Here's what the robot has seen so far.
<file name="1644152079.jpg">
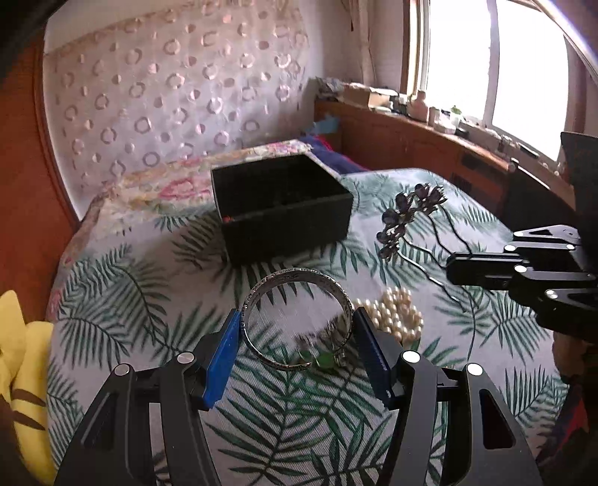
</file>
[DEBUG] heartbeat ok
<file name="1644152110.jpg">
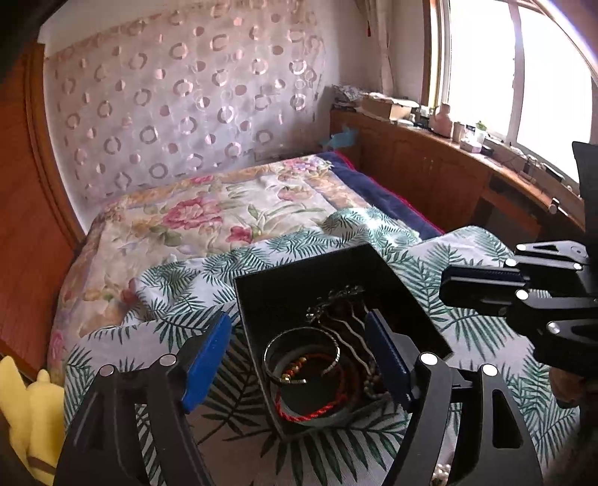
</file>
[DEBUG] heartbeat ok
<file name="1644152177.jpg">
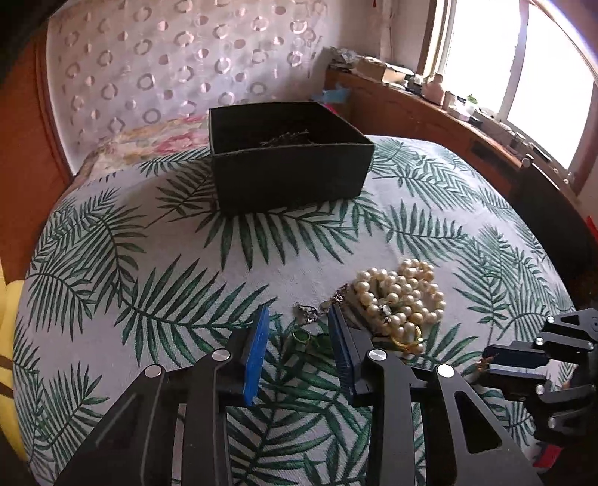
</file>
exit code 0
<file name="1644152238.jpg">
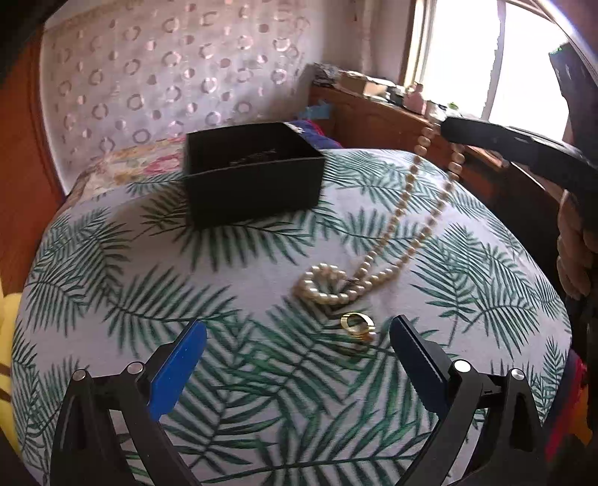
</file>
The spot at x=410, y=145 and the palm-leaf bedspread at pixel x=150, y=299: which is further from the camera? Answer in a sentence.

Of the spot at x=410, y=145 and the palm-leaf bedspread at pixel x=150, y=299, the one with the larger depth is the spot at x=410, y=145.

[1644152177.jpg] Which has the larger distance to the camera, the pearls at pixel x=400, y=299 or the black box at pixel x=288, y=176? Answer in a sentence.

Between the pearls at pixel x=400, y=299 and the black box at pixel x=288, y=176, the object deeper in the scene is the black box.

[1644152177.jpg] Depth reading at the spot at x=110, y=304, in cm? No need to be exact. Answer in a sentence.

The picture puts the spot at x=110, y=304 at a depth of 12 cm.

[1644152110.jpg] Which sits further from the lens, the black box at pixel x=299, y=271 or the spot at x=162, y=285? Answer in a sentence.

Depth comparison of the spot at x=162, y=285 and the black box at pixel x=299, y=271: the farther is the spot at x=162, y=285.

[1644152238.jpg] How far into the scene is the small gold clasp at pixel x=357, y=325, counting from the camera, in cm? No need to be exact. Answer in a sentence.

The estimated depth of the small gold clasp at pixel x=357, y=325 from the camera is 15 cm.

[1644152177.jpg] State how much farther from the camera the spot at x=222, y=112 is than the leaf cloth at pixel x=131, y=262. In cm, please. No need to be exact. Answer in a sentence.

The depth of the spot at x=222, y=112 minus the depth of the leaf cloth at pixel x=131, y=262 comes out to 6 cm.

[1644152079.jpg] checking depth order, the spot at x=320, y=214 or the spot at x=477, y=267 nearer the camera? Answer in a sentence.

Of the spot at x=320, y=214 and the spot at x=477, y=267, the shallower in depth is the spot at x=477, y=267.

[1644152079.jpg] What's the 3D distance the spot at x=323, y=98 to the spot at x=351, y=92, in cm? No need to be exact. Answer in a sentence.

In the real scene, the spot at x=323, y=98 and the spot at x=351, y=92 are separated by 44 cm, point to point.

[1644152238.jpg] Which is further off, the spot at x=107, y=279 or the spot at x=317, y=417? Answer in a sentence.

When the spot at x=107, y=279 and the spot at x=317, y=417 are compared by camera distance, the farther is the spot at x=107, y=279.

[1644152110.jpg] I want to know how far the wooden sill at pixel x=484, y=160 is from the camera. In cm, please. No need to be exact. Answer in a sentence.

From where the picture was taken, the wooden sill at pixel x=484, y=160 is about 88 cm away.

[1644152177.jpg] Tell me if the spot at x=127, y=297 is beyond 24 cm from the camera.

no

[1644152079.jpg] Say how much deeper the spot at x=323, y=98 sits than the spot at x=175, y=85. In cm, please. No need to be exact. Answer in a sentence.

Seen from the camera, the spot at x=323, y=98 lies further off than the spot at x=175, y=85 by about 57 cm.

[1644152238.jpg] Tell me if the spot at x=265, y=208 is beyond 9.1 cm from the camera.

yes

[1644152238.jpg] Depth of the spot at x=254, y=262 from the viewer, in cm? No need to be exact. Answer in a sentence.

The scene depth at the spot at x=254, y=262 is 18 cm.

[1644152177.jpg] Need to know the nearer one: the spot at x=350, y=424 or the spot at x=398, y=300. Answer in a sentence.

Of the spot at x=398, y=300 and the spot at x=350, y=424, the one nearer the lens is the spot at x=350, y=424.

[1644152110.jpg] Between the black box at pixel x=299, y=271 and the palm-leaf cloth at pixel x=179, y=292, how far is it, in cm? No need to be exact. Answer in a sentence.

The black box at pixel x=299, y=271 lies at a distance from the palm-leaf cloth at pixel x=179, y=292 of about 46 cm.

